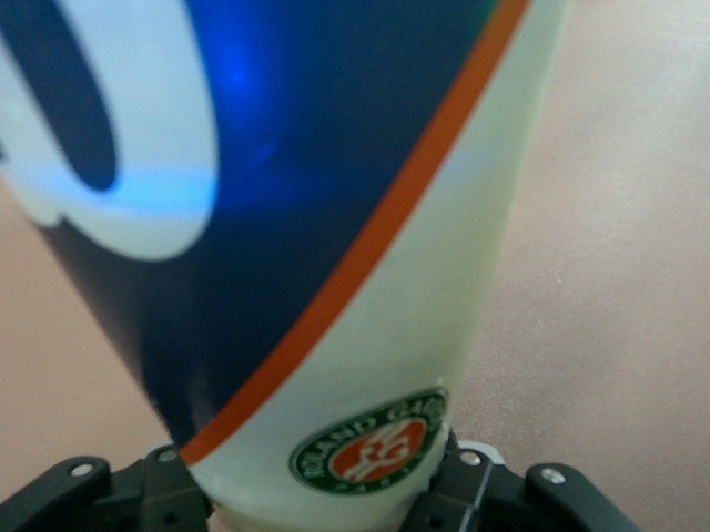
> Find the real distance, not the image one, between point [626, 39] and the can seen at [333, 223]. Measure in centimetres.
approx. 65.4 centimetres
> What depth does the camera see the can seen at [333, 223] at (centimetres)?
approx. 5.0 centimetres
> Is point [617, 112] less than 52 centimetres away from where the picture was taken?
yes
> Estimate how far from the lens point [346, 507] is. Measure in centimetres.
approx. 8.7 centimetres
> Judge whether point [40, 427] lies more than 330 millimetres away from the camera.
no
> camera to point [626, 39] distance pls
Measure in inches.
approx. 21.0 inches
